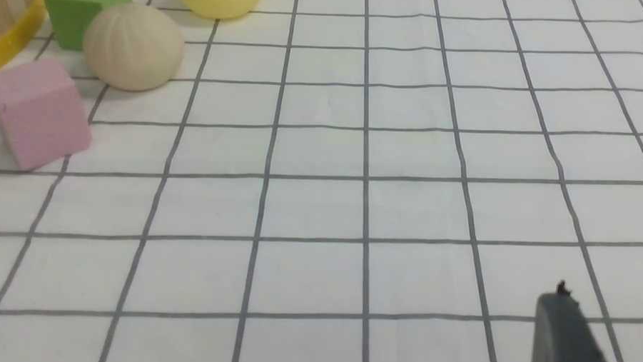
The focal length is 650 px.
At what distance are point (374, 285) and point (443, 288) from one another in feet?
0.094

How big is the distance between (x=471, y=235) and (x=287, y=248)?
0.082 m

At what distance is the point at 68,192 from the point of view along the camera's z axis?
0.312 m

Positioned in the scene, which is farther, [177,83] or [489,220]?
[177,83]

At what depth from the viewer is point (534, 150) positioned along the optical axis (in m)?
0.326

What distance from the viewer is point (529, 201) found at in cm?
29.9

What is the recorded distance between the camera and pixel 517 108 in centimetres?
35.2

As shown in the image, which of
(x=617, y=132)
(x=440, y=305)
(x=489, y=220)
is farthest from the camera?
(x=617, y=132)

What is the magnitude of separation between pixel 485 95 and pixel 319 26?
121mm

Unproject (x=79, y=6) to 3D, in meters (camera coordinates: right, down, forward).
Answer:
(-0.135, -0.098, 0.379)

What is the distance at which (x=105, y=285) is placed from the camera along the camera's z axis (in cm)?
27.2

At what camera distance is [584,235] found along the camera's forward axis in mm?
283

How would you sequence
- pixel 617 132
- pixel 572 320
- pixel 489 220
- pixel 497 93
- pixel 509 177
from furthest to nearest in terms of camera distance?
pixel 497 93
pixel 617 132
pixel 509 177
pixel 489 220
pixel 572 320

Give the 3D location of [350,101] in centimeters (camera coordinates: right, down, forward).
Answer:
(1.6, -4.4, 35.9)

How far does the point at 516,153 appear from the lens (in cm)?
32.4

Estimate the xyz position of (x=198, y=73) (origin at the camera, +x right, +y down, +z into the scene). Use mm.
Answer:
(-70, -62, 381)

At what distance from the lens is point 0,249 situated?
11.33 inches

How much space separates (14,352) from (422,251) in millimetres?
163

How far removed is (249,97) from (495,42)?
159 millimetres

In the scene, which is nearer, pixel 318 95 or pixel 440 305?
pixel 440 305

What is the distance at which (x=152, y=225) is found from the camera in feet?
0.969

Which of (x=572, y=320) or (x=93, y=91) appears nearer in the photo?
(x=572, y=320)

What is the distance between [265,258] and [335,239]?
31 mm
